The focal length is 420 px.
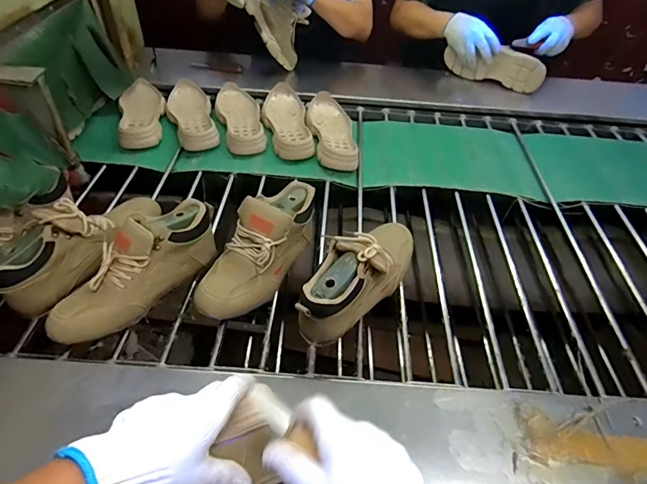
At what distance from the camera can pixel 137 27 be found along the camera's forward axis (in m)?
1.19

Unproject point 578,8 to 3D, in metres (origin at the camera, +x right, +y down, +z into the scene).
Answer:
(0.776, -0.712, 1.283)

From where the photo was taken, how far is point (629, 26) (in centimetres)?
221.7

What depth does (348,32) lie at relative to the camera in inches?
49.49

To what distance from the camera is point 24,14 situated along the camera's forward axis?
0.77m

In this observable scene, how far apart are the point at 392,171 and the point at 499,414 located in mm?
562

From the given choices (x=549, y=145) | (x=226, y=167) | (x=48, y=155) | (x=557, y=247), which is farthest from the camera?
(x=557, y=247)

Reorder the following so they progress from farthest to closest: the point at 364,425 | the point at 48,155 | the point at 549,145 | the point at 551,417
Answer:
1. the point at 549,145
2. the point at 48,155
3. the point at 551,417
4. the point at 364,425

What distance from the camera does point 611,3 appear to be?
2116 mm

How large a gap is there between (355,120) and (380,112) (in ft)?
0.26

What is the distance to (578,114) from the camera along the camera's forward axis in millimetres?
1150

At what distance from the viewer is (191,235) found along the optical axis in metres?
0.65

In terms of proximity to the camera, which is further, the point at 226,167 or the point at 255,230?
the point at 226,167

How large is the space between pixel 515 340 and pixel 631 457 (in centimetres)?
54.0

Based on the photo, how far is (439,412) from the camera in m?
0.53

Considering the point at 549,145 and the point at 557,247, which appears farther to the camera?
the point at 557,247

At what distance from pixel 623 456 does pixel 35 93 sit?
3.257 ft

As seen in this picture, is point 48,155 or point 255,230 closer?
point 255,230

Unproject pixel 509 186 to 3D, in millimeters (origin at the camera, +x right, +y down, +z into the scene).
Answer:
(409, -123, 923)

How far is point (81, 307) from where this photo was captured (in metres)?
0.58

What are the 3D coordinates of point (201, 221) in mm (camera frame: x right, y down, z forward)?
(-192, -32, 662)

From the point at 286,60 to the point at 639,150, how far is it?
0.95m
